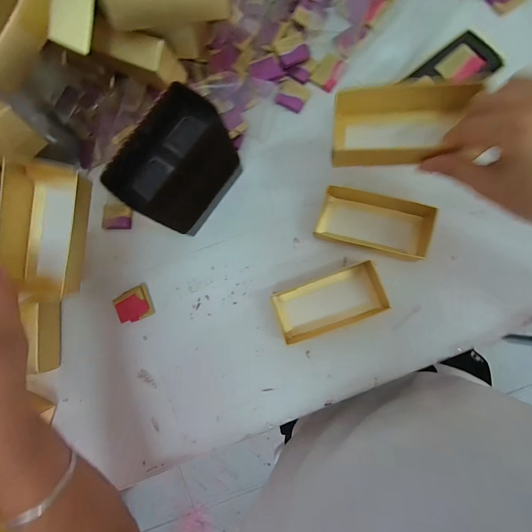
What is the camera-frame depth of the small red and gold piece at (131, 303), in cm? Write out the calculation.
Opposite edges: (116, 312), (151, 298)
True size across the view ≈ 4.7 cm
Apparent size = √((151 − 116)² + (312 − 298)²) = 38 px
Focal length ≈ 260 px
Distance from the camera = focal length × true size ÷ apparent size = 260 × 4.7 ÷ 38 = 32.2 cm
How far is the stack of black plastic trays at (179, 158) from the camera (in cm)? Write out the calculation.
Opposite edges: (212, 103), (131, 209)
True size across the view ≈ 14.2 cm
Apparent size = √((212 − 131)² + (209 − 103)²) = 133 px
Distance from the camera = focal length × true size ÷ apparent size = 260 × 14.2 ÷ 133 = 27.8 cm
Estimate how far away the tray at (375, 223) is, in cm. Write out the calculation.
Opposite edges: (321, 209), (432, 237)
True size across the view ≈ 12.7 cm
Apparent size = √((432 − 321)² + (237 − 209)²) = 114 px
Distance from the camera = focal length × true size ÷ apparent size = 260 × 12.7 ÷ 114 = 29.0 cm
